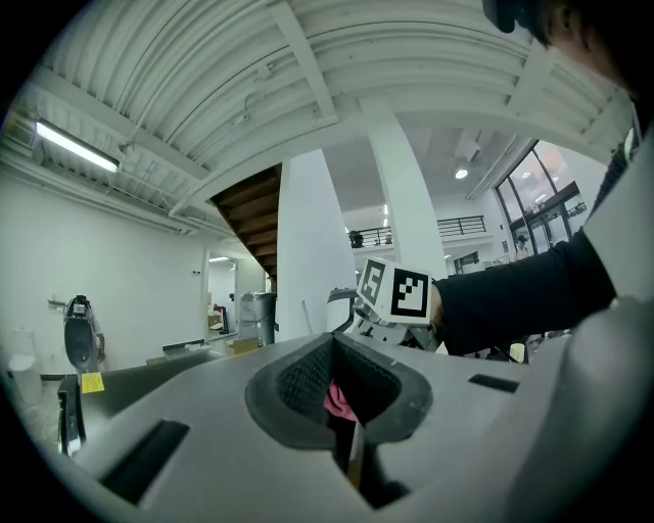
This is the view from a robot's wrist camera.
(1) Please report the distance between the lens and pixel (300, 315). (Unit: metres) Roughly is fine.
Solution: Pixel (300, 315) is at a depth of 1.3 m.
(2) Estimate the camera's range to pixel (225, 199). (Unit: metres) Roughly is fine.
Solution: Along the camera's viewing axis, pixel (225, 199) is 2.0 m out.
(3) How far away does pixel (420, 239) sit from the point where this was shot in metres? Roughly is fine.
Solution: The scene depth at pixel (420, 239) is 0.7 m.
(4) depth of pixel (471, 212)
(Unit: metres) Roughly is fine.
Solution: The camera is separated from pixel (471, 212) by 5.1 m.
(5) From where the camera stands, is pixel (296, 267) or pixel (274, 304) closer?
Solution: Between pixel (296, 267) and pixel (274, 304), the one that comes first in depth is pixel (296, 267).
(6) How far does the camera sit from pixel (204, 311) in metres? Roughly is fine.
Solution: The scene depth at pixel (204, 311) is 2.8 m.
(7) Please estimate how far pixel (300, 315) lies from pixel (274, 304). (Unit: metres) Roughly is fine.
Solution: The Euclidean distance from pixel (300, 315) to pixel (274, 304) measures 1.3 m.
